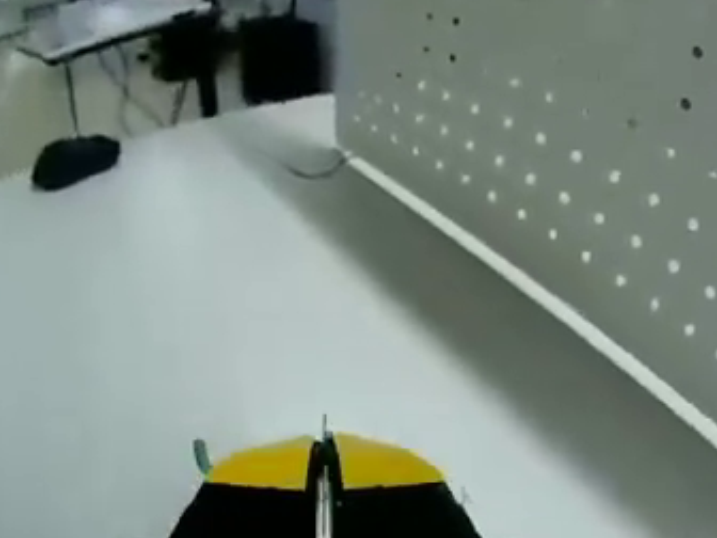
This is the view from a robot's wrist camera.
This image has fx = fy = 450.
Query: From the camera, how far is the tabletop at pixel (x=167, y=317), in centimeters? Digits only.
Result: 25.5
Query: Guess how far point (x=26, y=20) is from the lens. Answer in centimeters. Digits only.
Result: 334.0
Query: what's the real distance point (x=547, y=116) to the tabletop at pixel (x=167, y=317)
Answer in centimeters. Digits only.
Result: 25.1
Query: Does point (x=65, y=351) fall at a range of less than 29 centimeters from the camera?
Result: Yes
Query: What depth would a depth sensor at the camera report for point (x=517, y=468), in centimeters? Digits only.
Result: 19.3
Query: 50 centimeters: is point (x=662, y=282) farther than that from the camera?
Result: No
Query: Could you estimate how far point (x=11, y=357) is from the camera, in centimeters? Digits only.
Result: 21.2
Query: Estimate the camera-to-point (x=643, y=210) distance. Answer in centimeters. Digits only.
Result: 20.0
